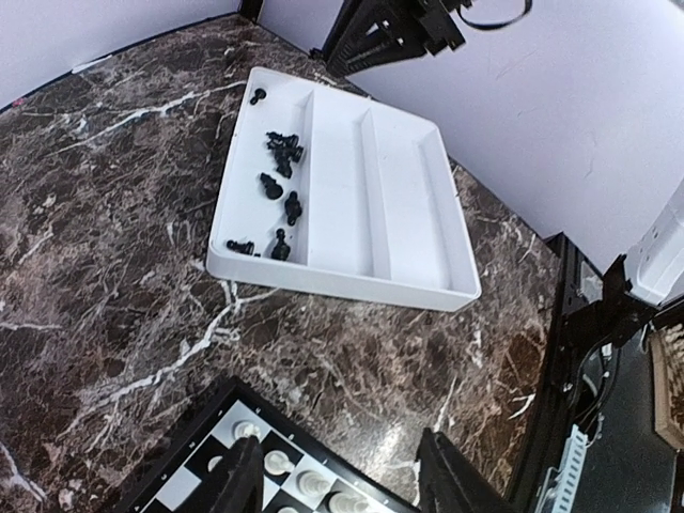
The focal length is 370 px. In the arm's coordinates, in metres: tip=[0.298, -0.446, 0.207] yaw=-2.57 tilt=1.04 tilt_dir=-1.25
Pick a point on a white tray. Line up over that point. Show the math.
White tray: at (378, 235)
Spot straight below the gripper: (242, 458)
Gap right in the image ≈ 0.115 m
Gap up in the image ≈ 0.215 m
Image right, in the arm's axes = (cos(yaw), sin(yaw)) = (cos(-2.57), sin(-2.57)) = (-0.841, -0.541)
Image up, in the arm's axes = (-sin(yaw), cos(yaw)) = (0.541, -0.841)
Move = gap right × image right + gap up × image up = 0.115 × (-0.841, -0.541) + 0.215 × (0.541, -0.841) = (0.020, -0.243) m
Target = tip + move = (0.298, -0.446) + (0.020, -0.243) = (0.318, -0.689) m
Distance to move = √(0.020² + (-0.243)²) = 0.244 m
Already lined up (within 0.02 m)? 0.244 ≥ 0.02, so no
